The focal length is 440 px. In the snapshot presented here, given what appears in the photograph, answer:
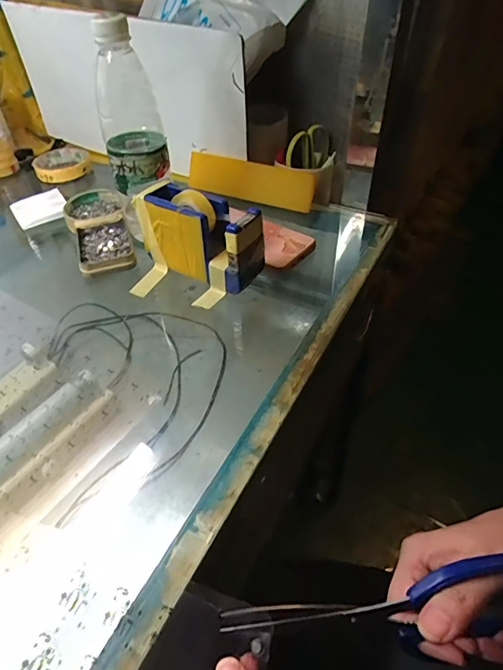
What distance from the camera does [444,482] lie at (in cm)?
113.5

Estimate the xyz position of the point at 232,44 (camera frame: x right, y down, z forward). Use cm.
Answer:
(-2.2, -33.4, 49.2)

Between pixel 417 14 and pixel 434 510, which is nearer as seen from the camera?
pixel 417 14

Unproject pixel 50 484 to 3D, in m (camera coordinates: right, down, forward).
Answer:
(-0.142, 0.106, 0.312)

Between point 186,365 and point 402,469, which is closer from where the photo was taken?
point 186,365

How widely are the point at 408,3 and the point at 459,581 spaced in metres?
0.505

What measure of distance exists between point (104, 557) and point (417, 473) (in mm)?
1048

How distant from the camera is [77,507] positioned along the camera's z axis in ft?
0.979

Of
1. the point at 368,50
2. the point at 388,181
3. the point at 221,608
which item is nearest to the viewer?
the point at 221,608

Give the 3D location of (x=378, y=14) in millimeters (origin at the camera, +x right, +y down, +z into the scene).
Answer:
(129, -327, 436)

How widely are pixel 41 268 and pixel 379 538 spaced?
0.976 meters

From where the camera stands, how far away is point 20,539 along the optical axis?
0.283 metres

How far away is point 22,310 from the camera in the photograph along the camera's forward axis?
0.449m

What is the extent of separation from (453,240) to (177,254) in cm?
108.4

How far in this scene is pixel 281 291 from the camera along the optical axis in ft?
2.355

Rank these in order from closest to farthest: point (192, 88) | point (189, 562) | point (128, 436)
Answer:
point (189, 562), point (128, 436), point (192, 88)

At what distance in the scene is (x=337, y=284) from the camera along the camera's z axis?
678 mm

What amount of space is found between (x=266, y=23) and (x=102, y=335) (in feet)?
1.525

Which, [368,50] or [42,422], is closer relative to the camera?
[42,422]

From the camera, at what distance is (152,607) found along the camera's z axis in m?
0.258

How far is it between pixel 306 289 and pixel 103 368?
34.0 cm

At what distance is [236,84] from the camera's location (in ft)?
1.729

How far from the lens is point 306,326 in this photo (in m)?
0.675
